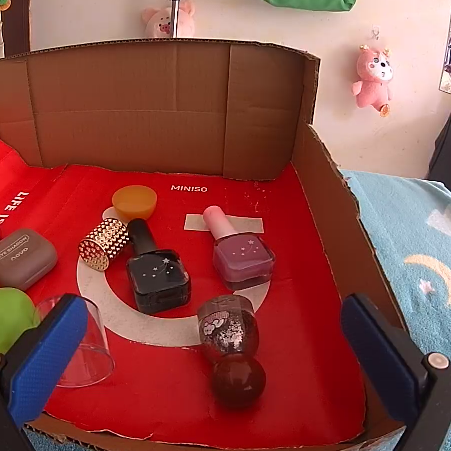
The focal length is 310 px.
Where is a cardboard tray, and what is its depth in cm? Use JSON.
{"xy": [328, 191], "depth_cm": 18.9}
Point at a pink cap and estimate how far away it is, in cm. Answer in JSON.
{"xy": [219, 221], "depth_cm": 23.0}
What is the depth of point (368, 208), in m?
0.296
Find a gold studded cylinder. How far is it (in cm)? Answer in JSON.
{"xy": [105, 244], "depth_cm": 19.2}
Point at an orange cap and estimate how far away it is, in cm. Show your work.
Location: (135, 201)
Edges: (112, 205), (157, 200)
Size in pixels = sqrt((157 - 112)^2 + (205 - 200)^2) = 45 px
Real size ≈ 3.8 cm
Distance = focal length * real size / size in pixels = 310 * 3.8 / 45 = 26.2 cm
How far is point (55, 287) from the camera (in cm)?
18.0
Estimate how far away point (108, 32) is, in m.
1.016
